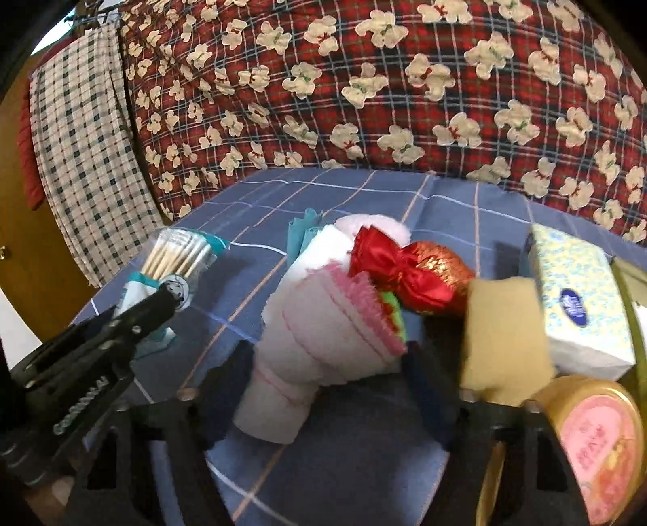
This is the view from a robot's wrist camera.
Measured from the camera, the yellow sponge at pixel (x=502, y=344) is 85mm away.
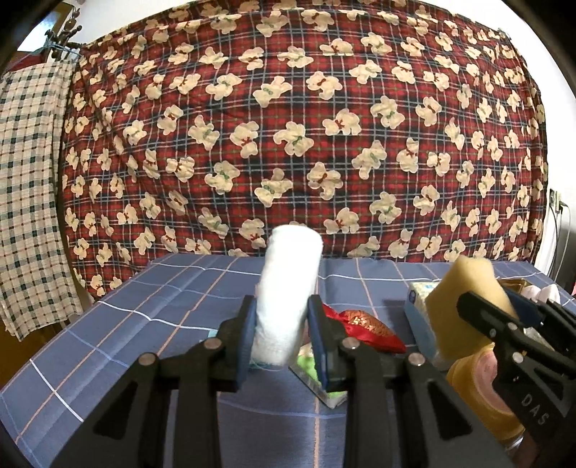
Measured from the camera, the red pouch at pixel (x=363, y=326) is 198mm away.
